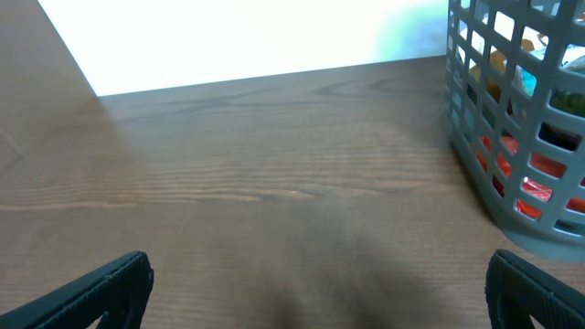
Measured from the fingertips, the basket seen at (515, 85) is nineteen centimetres away.
